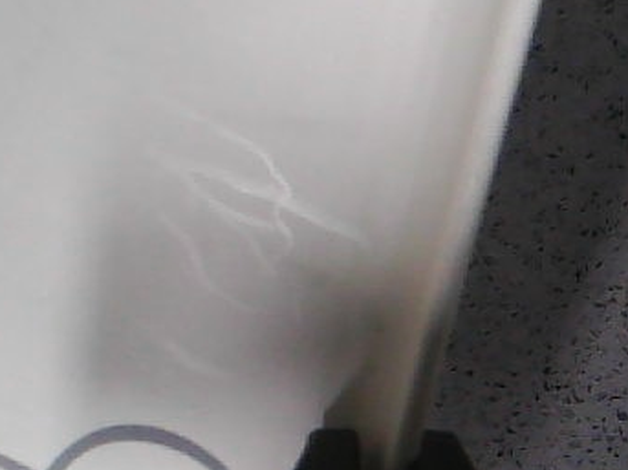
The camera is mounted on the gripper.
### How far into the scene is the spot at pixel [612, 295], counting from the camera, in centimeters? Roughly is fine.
25 centimeters

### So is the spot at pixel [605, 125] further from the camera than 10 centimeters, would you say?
yes

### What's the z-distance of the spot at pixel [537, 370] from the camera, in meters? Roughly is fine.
0.26 meters

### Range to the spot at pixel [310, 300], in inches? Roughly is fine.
5 inches

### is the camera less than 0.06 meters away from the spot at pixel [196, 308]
no

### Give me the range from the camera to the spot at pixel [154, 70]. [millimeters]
134 millimeters

